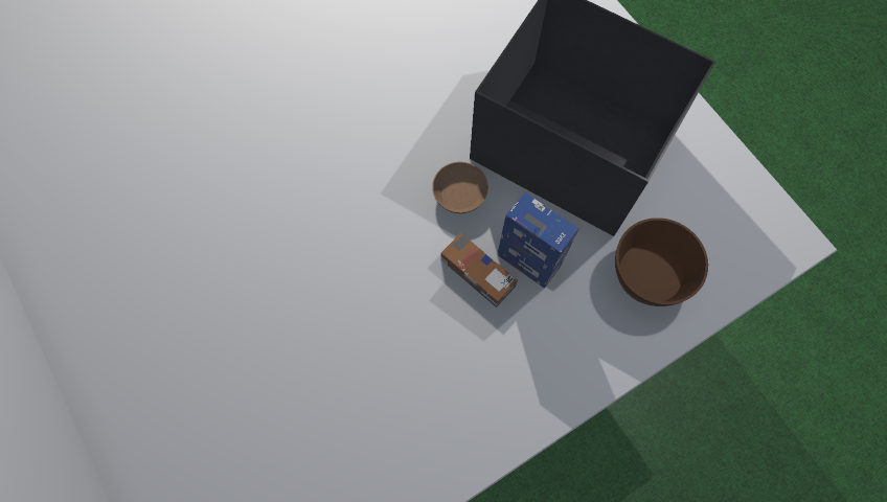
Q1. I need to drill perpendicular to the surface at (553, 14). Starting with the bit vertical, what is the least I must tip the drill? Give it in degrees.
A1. 90 deg

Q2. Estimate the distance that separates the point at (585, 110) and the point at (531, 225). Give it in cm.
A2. 33.3 cm

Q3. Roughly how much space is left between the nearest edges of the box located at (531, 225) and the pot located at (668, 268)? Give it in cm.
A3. 7.1 cm

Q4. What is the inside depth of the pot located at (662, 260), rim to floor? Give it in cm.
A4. 5.8 cm

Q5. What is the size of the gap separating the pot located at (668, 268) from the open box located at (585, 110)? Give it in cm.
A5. 1.2 cm

